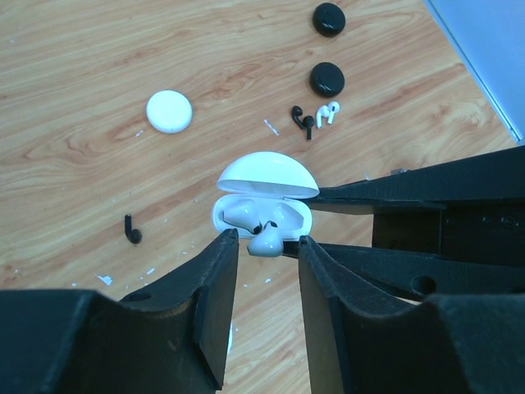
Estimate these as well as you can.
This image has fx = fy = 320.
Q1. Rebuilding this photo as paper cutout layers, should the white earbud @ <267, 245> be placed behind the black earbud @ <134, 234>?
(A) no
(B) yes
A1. A

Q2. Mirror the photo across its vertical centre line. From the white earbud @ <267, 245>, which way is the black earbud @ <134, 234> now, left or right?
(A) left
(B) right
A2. B

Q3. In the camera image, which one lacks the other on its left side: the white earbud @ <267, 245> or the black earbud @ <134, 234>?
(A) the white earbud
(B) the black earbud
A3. B

